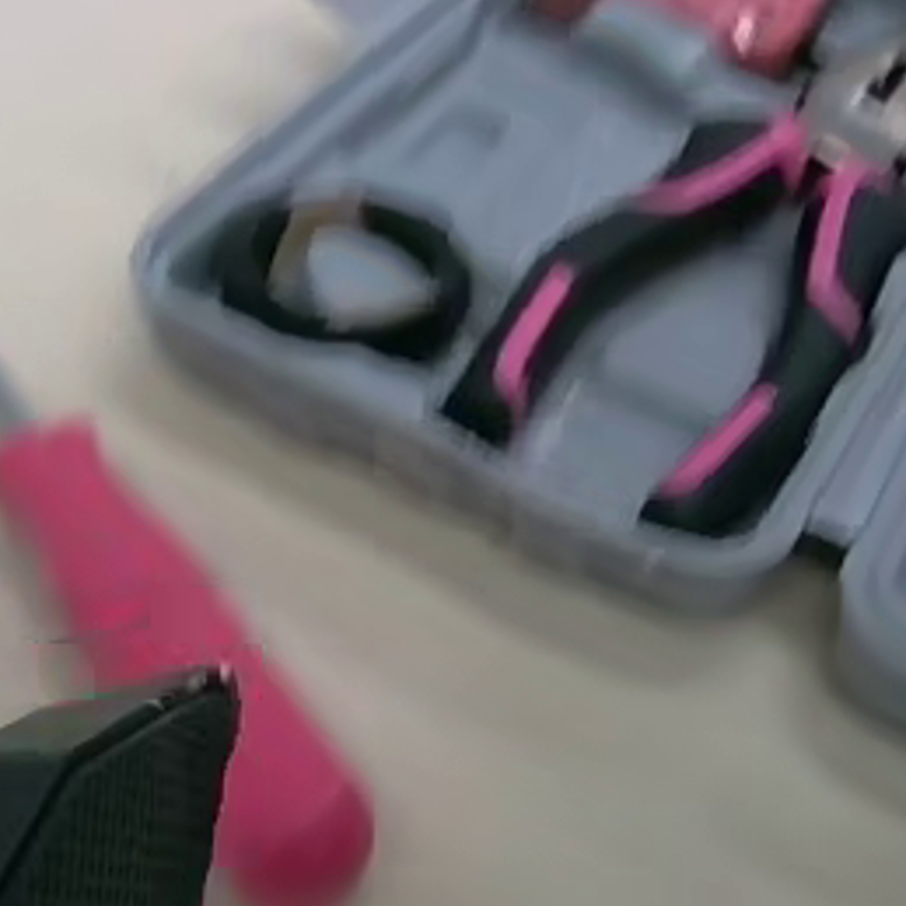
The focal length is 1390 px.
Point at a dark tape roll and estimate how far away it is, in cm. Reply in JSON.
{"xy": [260, 257], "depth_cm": 24.2}
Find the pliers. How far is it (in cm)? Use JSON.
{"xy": [834, 152], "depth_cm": 27.7}
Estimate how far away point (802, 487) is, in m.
0.222
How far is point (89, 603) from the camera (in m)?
0.192
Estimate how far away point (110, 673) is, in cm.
18.8
